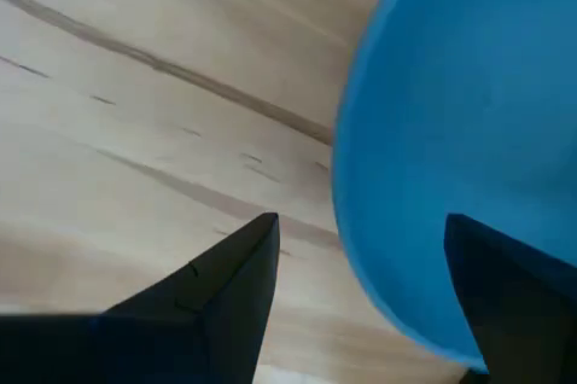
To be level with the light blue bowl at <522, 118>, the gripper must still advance 7.5 centimeters.
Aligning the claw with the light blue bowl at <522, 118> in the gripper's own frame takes 7.6 centimeters to the right and 1.5 centimeters up.
